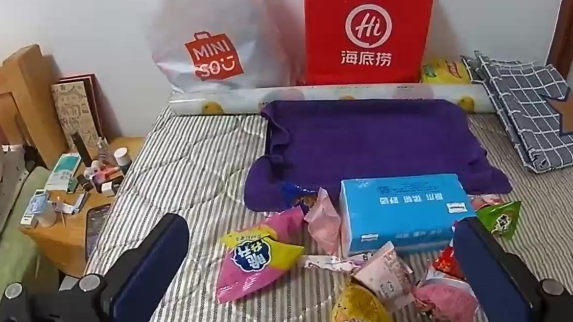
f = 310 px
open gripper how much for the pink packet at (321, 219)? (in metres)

0.038 meters

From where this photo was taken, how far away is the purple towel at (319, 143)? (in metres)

0.514 meters

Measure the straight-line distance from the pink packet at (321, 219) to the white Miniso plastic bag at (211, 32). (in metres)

0.359 meters

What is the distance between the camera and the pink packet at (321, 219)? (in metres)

0.339 meters

